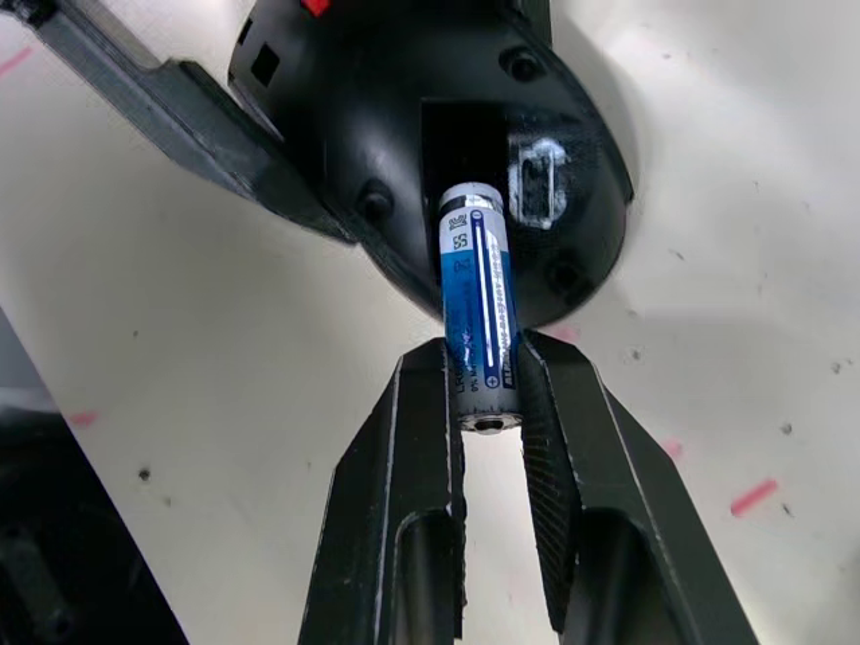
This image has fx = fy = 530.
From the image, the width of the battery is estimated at 13 mm.
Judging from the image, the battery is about 49 mm long.
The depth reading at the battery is 94 mm.
